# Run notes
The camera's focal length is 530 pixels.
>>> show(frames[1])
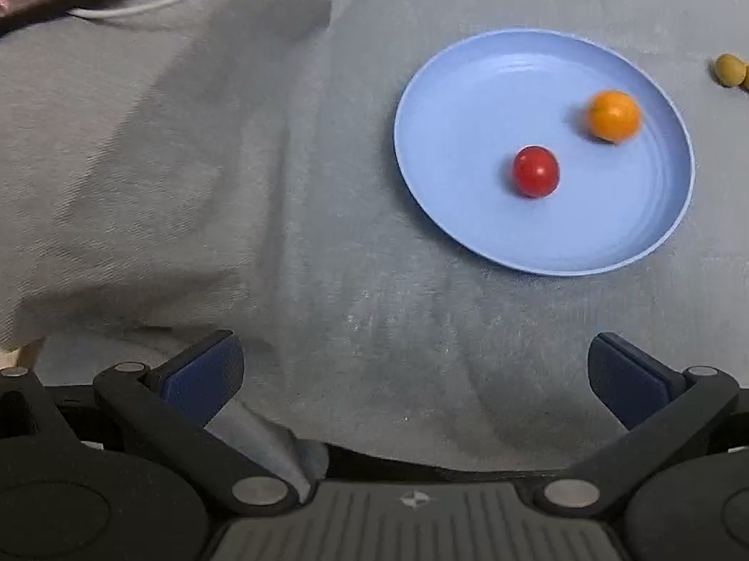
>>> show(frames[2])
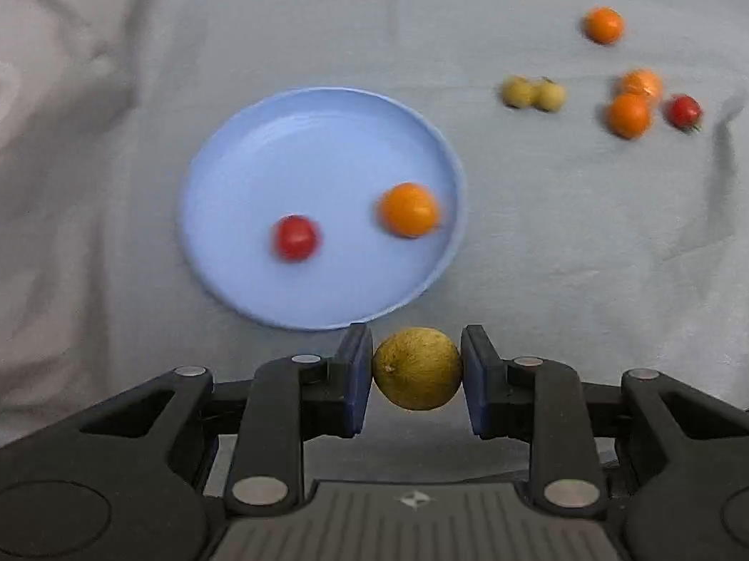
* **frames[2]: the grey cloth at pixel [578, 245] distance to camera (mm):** 378
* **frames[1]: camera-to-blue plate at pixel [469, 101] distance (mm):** 364
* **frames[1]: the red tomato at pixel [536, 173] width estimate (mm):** 31
